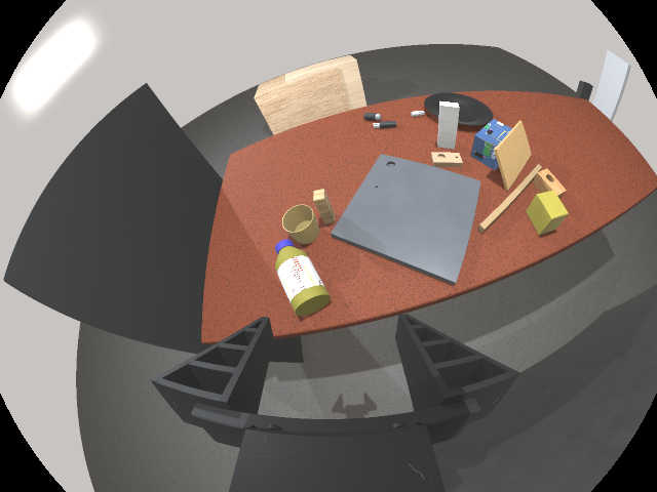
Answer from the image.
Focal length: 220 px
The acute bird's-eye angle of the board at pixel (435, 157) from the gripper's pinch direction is 9 degrees.
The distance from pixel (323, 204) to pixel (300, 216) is 6.4 centimeters.
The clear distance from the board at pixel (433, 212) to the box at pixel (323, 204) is 0.9 centimeters.
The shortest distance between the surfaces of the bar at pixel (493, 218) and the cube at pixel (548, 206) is 2.9 centimeters.
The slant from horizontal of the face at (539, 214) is 90 degrees.
